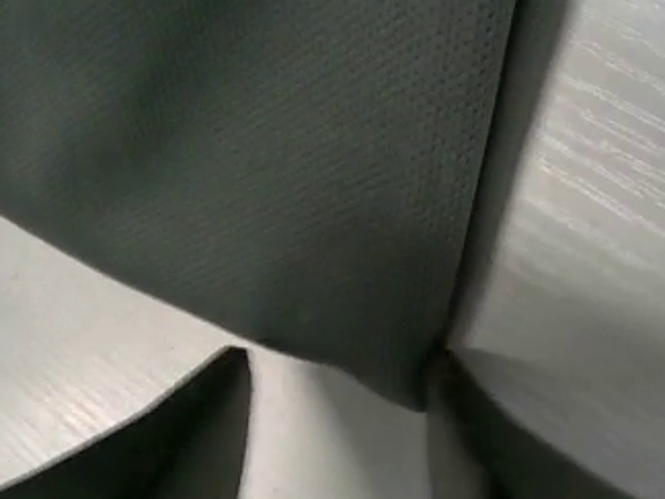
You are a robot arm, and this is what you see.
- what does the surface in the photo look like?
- it's a pale, whitish-grey surface with a wood-like grain.
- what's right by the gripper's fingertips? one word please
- fabric
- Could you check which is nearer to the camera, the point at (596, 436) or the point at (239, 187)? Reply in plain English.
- The nearer one is the point at (596, 436).
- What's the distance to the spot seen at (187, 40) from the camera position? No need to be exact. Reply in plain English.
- 15 centimeters or so.
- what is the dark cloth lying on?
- the dark cloth is lying on a pale surface with a streaky grain.
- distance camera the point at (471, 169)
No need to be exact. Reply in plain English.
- The point at (471, 169) sits about 13 centimeters away.
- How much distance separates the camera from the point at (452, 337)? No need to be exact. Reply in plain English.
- Around 14 centimeters.
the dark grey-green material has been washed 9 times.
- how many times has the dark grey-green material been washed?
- 9 times
